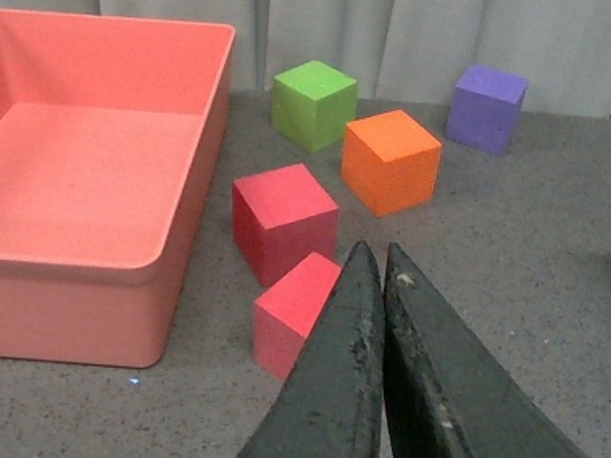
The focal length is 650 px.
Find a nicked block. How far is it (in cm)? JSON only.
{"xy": [315, 97], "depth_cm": 59.9}
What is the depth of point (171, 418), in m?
0.380
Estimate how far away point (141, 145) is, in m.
0.618
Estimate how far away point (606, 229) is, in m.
0.554
